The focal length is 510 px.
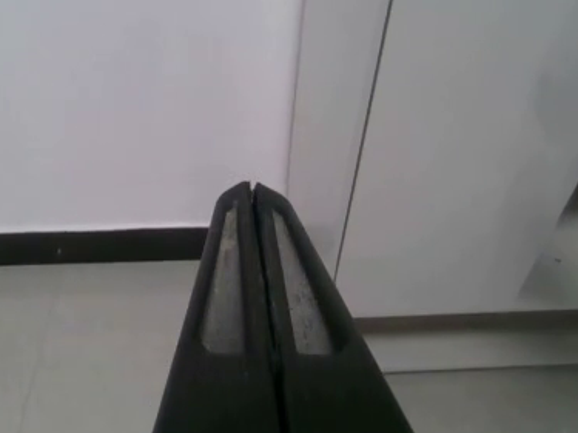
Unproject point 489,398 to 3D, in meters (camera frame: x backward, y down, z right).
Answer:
(-0.747, 0.256, 0.277)

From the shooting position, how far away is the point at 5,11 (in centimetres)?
57.7

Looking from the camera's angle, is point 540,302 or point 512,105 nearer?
point 512,105

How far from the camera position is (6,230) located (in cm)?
74.9

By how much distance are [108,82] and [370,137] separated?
0.383 m

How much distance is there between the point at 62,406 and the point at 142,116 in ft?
1.368

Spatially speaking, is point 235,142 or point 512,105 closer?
point 512,105

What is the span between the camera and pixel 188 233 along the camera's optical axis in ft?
2.677

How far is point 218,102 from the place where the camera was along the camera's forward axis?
0.704 m

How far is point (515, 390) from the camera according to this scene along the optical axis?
0.766 m

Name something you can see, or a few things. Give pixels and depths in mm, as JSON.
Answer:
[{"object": "cabinet", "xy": [492, 122], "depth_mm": 501}]

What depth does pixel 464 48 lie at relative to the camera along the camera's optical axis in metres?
0.446

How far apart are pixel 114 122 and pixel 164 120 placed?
0.071m

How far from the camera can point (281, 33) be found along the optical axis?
665 mm

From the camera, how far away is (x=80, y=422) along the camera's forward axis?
0.616 metres

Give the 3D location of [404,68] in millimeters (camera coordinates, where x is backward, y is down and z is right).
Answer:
(-444, -126, 95)

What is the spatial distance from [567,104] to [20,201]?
0.717 m

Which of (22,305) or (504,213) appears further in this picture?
(22,305)
